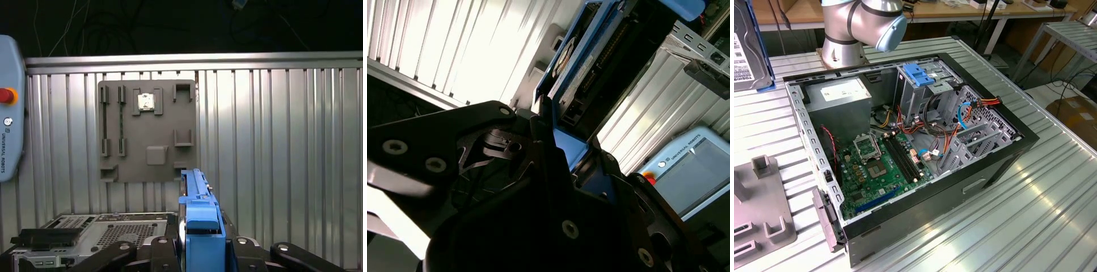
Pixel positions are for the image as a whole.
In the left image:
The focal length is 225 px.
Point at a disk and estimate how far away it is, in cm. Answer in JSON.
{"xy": [199, 221], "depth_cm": 11.4}
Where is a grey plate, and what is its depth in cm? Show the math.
Position in the image: (147, 131)
Opposite edges: (147, 80), (148, 181)
Size in pixels = √((148 - 147)² + (181 - 80)²) = 101 px
Physical size ≈ 21.6 cm
Depth = focal length · physical size / size in pixels = 225 · 21.6 / 101 = 48.1 cm
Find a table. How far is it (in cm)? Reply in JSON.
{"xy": [283, 141], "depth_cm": 49.4}
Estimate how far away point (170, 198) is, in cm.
49.1
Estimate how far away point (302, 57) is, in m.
0.484
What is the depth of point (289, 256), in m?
0.100
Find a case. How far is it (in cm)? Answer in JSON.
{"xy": [85, 229], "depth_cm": 40.3}
